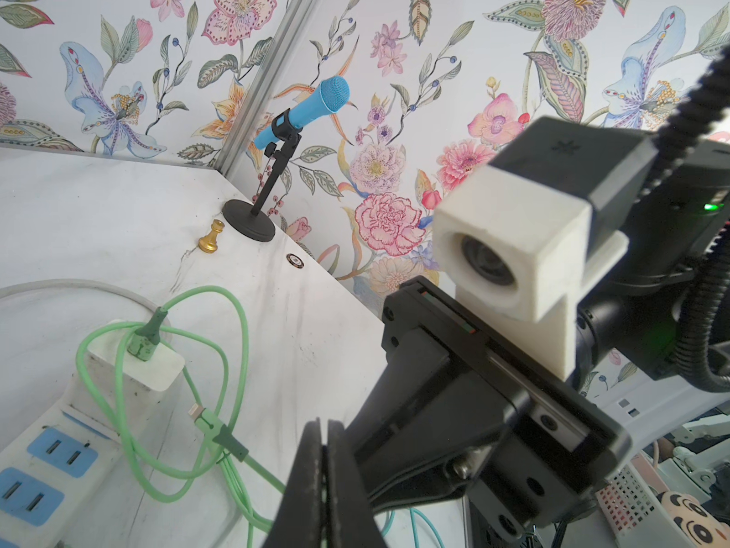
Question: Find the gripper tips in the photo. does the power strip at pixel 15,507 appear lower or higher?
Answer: Lower.

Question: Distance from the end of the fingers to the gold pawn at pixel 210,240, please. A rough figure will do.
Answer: 42 cm.

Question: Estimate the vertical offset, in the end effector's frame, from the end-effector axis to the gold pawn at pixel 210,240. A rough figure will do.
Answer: Down by 9 cm.

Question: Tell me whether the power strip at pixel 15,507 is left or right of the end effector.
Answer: Left.

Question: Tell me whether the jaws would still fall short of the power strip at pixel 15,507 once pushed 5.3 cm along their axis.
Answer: No.

